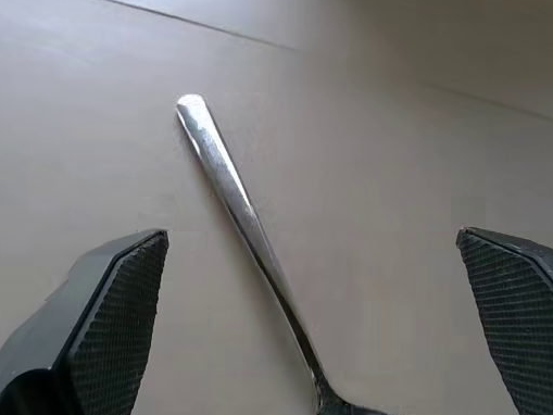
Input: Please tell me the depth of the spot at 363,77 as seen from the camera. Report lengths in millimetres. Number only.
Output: 218
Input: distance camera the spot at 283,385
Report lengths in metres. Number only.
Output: 0.126
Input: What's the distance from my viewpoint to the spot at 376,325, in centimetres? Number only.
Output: 13.8
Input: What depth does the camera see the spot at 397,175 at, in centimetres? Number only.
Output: 17.8
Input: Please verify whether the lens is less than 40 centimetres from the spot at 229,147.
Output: yes
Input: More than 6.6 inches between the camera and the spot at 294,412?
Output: no
